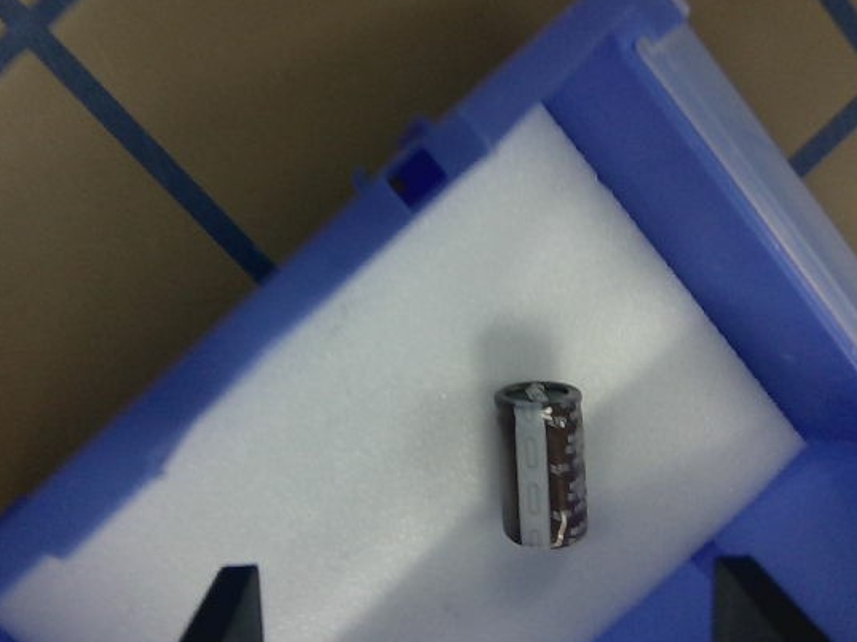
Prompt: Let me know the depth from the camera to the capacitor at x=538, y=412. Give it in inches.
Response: Depth: 10.6 in.

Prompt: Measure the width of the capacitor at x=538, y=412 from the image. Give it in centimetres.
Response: Approximately 3.0 cm.

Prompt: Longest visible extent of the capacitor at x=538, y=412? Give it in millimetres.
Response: That's around 62 mm.

